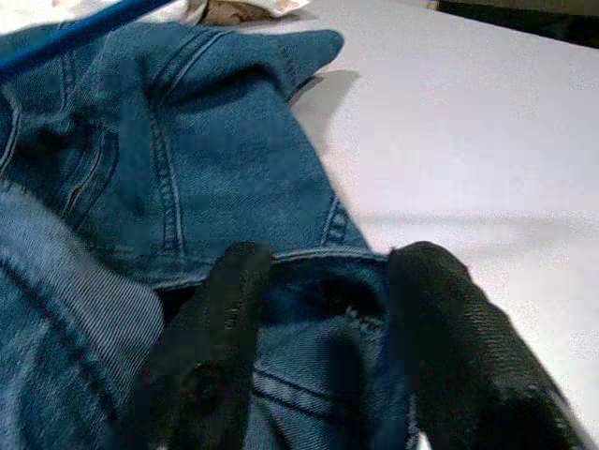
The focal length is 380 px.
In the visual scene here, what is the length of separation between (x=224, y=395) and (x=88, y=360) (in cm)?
4.2

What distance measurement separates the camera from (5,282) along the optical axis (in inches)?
3.56

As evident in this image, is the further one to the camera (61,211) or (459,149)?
(459,149)

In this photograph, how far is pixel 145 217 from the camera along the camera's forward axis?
0.19m

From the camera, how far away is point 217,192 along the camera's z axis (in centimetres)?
19.3

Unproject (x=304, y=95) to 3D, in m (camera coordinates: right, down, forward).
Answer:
(0.004, -0.111, 0.335)

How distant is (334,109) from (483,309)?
0.28 meters

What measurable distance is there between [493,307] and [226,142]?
0.530 ft

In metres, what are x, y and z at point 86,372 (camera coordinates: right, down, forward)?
(-0.047, 0.034, 0.083)

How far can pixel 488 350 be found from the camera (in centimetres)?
6.0

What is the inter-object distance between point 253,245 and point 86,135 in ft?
0.46

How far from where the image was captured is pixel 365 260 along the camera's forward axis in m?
0.13

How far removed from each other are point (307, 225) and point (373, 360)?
3.13 inches

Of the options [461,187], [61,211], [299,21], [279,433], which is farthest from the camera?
[299,21]

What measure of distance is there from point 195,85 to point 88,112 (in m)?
0.06

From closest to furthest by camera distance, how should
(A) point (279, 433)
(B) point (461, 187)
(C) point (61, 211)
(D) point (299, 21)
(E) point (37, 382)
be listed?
(E) point (37, 382) → (A) point (279, 433) → (C) point (61, 211) → (B) point (461, 187) → (D) point (299, 21)

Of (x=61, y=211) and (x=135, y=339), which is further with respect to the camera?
(x=61, y=211)

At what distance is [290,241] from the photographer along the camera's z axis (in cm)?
18.2

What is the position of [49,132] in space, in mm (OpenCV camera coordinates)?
(-125, -44, 187)

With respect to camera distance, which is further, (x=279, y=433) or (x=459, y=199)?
(x=459, y=199)

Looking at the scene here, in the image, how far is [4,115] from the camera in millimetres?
179

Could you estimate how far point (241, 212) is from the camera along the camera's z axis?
189 mm

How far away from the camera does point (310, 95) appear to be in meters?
0.34
